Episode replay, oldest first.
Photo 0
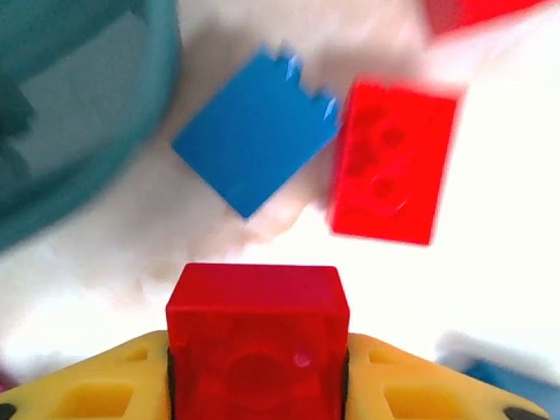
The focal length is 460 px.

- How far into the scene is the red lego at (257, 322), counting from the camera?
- 3.0 in.
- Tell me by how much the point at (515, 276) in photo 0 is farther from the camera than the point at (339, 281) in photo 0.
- 3.1 in.
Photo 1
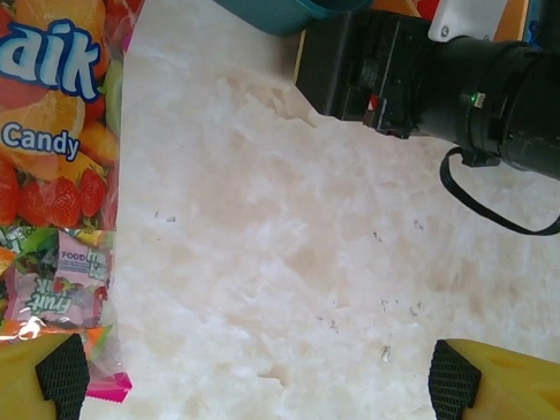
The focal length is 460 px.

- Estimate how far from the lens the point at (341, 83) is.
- 10.4 in.
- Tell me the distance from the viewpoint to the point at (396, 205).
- 15.5 in.
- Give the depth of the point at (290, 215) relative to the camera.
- 12.9 in.
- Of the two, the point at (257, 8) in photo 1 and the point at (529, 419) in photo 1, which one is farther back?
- The point at (257, 8) in photo 1.
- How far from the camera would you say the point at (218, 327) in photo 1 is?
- 11.4 in.
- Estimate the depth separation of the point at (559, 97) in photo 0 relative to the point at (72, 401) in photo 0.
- 3.4 in.
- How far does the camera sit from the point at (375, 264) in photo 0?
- 6.5 in.
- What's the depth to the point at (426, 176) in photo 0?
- 5.4 in.
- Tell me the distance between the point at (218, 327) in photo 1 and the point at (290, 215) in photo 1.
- 3.7 in.
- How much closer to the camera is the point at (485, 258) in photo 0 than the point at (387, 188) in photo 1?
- 8.8 in.
